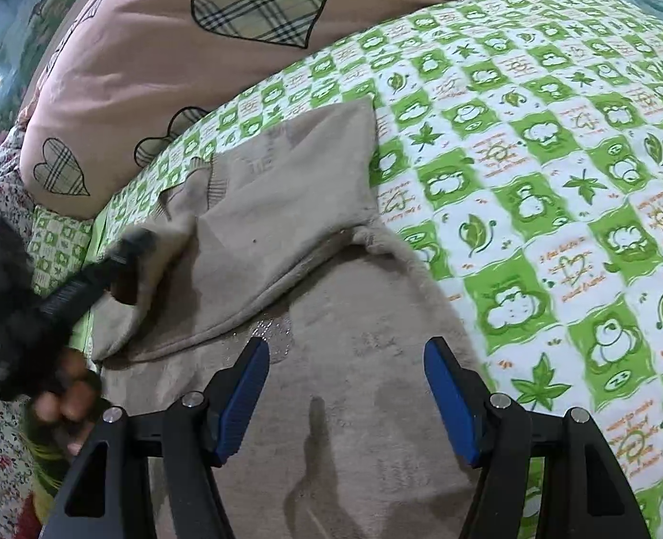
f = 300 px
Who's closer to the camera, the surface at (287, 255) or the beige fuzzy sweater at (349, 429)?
the beige fuzzy sweater at (349, 429)
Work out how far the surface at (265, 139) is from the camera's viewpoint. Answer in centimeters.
~29.5 centimeters
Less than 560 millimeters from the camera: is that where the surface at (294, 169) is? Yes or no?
yes
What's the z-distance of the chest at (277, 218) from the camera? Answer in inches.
~9.6 inches
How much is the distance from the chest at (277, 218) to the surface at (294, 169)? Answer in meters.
~0.052 meters
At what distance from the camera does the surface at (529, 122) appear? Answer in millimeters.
~158 millimeters
